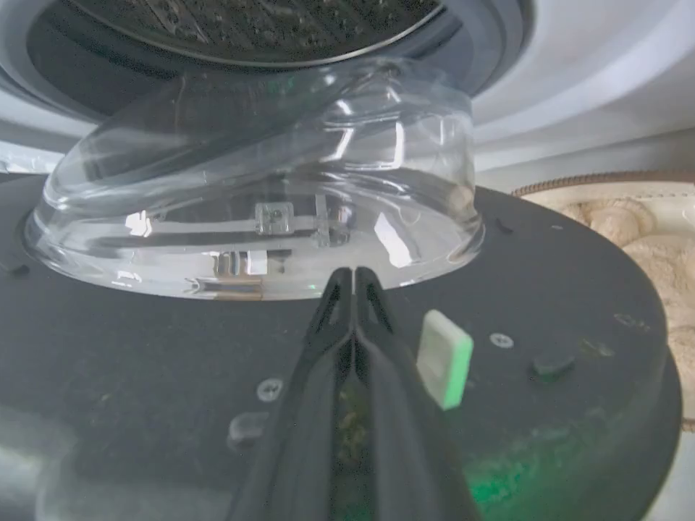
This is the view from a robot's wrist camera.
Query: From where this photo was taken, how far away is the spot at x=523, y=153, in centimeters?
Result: Approximately 43 cm.
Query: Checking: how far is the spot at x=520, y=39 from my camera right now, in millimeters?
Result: Estimated at 203 mm.
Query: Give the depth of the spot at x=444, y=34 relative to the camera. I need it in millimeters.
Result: Its depth is about 283 mm.
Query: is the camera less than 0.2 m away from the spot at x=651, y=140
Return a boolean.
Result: false
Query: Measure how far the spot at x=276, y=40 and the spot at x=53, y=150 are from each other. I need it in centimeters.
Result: Approximately 25 cm.
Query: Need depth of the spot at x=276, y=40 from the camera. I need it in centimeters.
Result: 38 cm.
